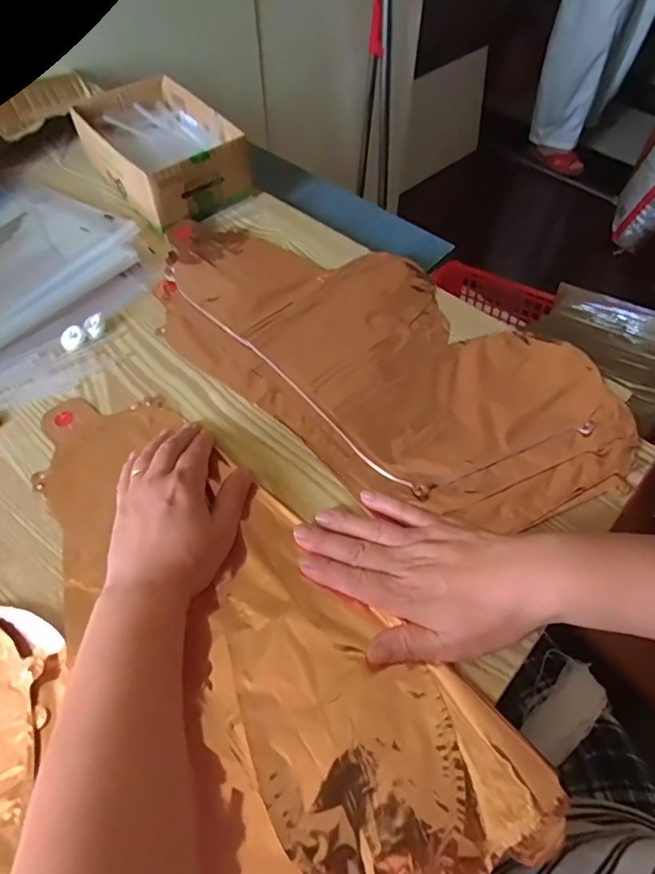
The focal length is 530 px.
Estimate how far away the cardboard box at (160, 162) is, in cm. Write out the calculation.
Edges: (134, 82), (202, 218)
True size ≈ 17.7 cm
Size in the image = sqrt((202 - 134)^2 + (218 - 82)^2) = 152 px
Depth = focal length * true size / size in the image = 530 * 17.7 / 152 = 61.7 cm
